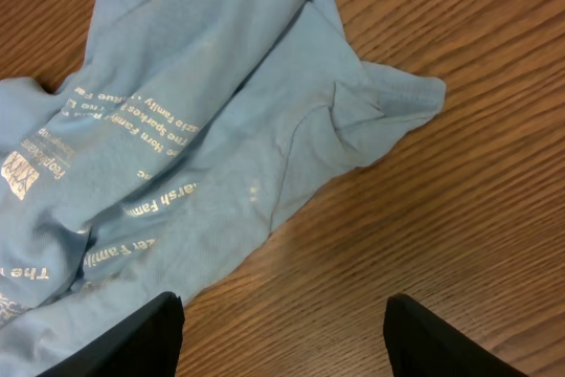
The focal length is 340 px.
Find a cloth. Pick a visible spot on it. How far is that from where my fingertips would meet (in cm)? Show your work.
Where the fingertips would meet: at (281, 311), depth ≈ 9.5 cm
Cloth: at (133, 176), depth ≈ 21.9 cm
Forward = object depth - fingertip depth = 21.9 - 9.5 = 12.4 cm
Right of the fingertips ≈ -9.6 cm
Down from the fingertips ≈ -4.2 cm
Distance = √(forward² + right² + down²) = √(12.4² + (-9.6)² + (-4.2)²) = 16.2 cm
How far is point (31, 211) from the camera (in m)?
0.232
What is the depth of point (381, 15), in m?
0.189
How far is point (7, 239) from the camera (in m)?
0.234
